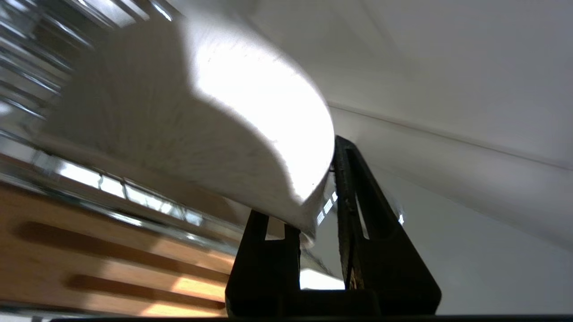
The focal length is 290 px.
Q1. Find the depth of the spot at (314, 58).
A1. 35.0 centimeters.

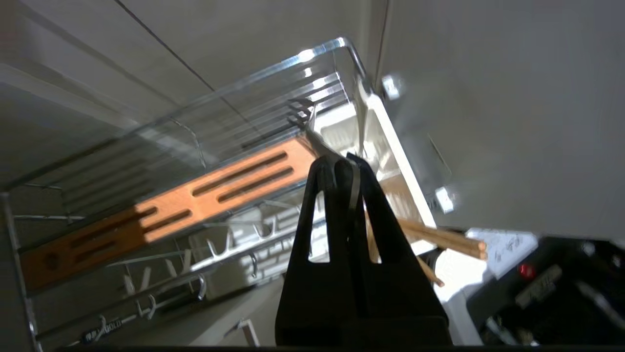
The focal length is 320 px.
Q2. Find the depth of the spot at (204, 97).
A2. 51.3 centimeters.

